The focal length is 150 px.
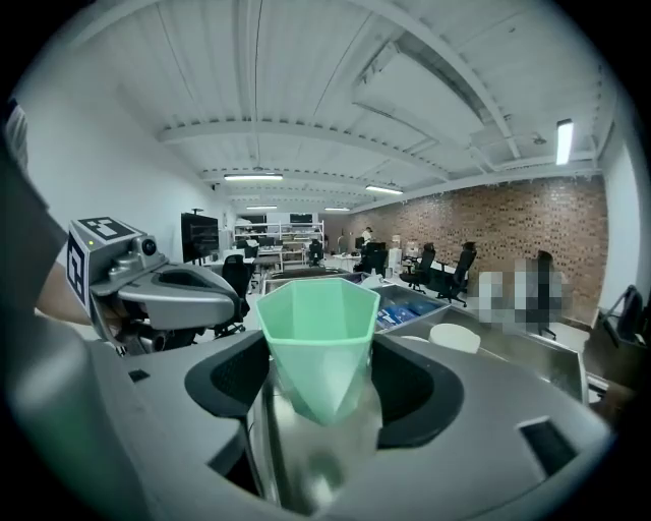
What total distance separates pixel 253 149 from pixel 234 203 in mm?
2540

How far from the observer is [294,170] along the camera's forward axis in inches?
130.75

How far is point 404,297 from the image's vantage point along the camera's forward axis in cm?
49.9

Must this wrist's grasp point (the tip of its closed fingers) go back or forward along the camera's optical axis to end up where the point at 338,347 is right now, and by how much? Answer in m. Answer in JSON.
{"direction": "back", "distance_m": 0.045}

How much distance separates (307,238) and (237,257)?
3633 millimetres

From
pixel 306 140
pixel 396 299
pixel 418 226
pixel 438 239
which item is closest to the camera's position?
pixel 396 299

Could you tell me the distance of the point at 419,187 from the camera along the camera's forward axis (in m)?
3.633

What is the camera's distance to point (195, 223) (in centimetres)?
193.8

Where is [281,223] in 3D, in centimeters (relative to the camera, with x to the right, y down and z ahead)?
(-130.7, -119.8, 480.5)

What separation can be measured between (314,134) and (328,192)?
115.48 inches

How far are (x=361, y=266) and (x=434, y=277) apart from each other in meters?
1.470

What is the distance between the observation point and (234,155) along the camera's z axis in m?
2.346

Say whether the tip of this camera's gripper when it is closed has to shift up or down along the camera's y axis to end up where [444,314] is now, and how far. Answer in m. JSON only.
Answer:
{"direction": "down", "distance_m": 0.088}

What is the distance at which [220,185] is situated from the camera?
3726 millimetres

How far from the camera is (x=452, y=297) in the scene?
2262mm

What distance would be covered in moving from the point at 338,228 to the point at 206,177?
165.90 inches

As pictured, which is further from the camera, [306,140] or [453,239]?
[453,239]

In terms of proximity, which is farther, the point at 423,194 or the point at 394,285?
the point at 423,194

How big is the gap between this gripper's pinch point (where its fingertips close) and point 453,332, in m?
0.255

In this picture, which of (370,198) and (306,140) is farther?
(370,198)

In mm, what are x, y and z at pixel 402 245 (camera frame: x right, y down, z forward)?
(2498, -458, 4455)

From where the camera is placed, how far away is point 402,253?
4374 millimetres

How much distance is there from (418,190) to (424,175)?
0.543m

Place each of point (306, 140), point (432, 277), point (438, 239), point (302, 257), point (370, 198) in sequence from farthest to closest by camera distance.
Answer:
point (302, 257), point (370, 198), point (438, 239), point (432, 277), point (306, 140)

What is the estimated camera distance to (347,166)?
3129 mm

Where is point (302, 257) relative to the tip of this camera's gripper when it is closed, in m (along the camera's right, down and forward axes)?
(-0.706, -0.147, 5.569)

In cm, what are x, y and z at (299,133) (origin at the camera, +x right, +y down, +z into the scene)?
(-30.8, -175.9, 177.4)
